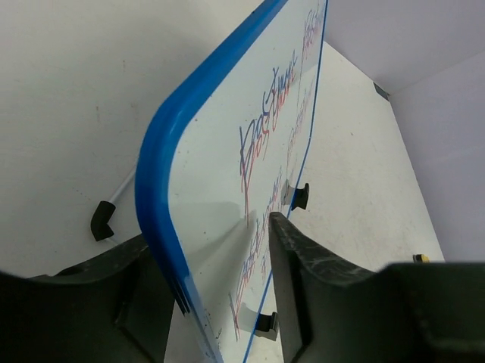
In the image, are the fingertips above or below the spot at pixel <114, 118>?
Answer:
In the image, the fingertips are below the spot at pixel <114, 118>.
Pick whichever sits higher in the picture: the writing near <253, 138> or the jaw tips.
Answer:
In the picture, the writing near <253, 138> appears higher than the jaw tips.
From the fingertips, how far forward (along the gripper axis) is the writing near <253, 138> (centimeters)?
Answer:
I'd say 1.0cm.
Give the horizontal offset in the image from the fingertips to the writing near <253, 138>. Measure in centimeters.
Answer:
That's 1.2cm right.
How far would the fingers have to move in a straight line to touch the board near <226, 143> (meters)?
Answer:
About 0.063m straight-line.
